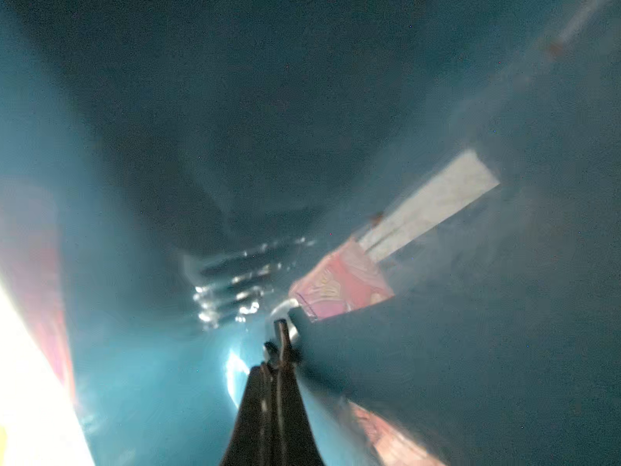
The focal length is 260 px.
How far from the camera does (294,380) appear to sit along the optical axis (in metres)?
0.083

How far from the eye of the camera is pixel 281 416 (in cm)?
7.0

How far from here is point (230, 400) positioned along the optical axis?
13.6cm

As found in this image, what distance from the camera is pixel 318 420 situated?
0.379 feet

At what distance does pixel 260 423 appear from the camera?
65 millimetres

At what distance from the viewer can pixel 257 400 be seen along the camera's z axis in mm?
73

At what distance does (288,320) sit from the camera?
0.374ft

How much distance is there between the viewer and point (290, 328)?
114 mm
